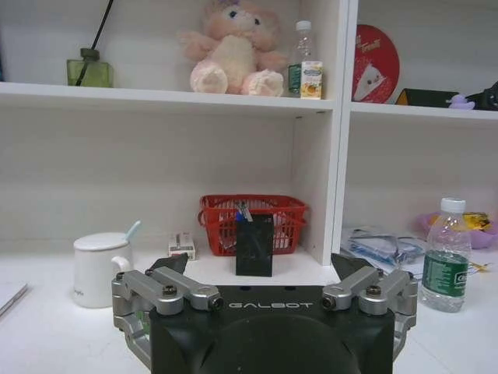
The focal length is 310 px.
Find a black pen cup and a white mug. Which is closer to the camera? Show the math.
Black pen cup: at (254, 245), depth ≈ 57.7 cm
White mug: at (99, 269), depth ≈ 45.3 cm
Comparison: 45.3 < 57.7
Closer to the camera: white mug
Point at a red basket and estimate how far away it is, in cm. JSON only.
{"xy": [226, 226], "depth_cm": 66.9}
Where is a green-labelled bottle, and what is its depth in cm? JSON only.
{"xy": [443, 256], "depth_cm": 47.1}
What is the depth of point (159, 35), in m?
0.750
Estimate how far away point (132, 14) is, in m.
0.732
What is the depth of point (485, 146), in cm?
95.9
